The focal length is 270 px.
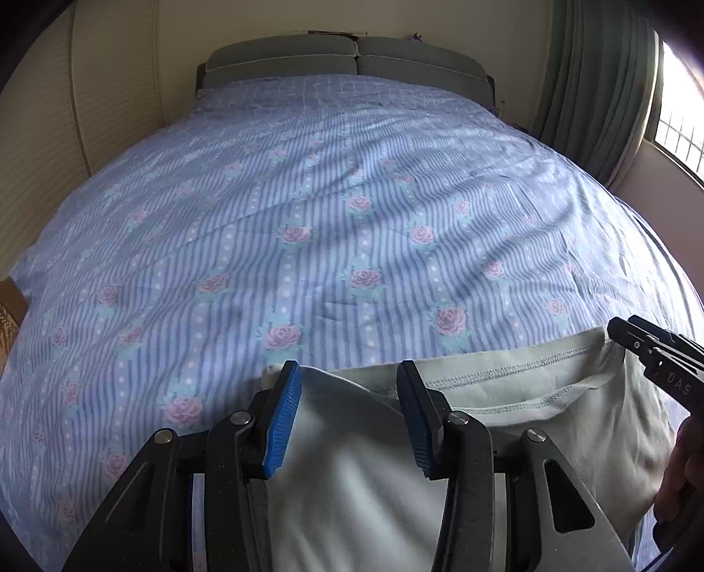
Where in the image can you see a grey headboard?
(347, 60)

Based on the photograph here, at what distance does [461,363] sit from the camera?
0.140 m

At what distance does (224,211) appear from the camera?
0.228 m

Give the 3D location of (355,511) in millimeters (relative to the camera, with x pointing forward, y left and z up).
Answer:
(92, -3, -93)

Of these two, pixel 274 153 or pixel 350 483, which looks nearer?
pixel 350 483

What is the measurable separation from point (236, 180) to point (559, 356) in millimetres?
358

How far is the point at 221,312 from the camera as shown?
0.504 feet

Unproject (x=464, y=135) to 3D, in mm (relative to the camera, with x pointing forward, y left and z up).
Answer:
(500, -268, 377)

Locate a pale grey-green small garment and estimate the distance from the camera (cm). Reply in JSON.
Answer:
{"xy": [506, 395], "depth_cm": 13.1}

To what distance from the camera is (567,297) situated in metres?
0.182

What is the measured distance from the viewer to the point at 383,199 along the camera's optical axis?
9.41 inches

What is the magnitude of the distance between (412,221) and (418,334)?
107mm

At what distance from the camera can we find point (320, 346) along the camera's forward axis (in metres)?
0.150

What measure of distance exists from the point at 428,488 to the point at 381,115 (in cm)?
67.4

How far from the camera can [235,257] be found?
182 millimetres

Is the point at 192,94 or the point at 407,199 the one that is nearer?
the point at 407,199

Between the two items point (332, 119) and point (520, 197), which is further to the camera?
point (332, 119)

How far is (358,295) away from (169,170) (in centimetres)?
37.3

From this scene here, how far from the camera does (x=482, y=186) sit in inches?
11.19
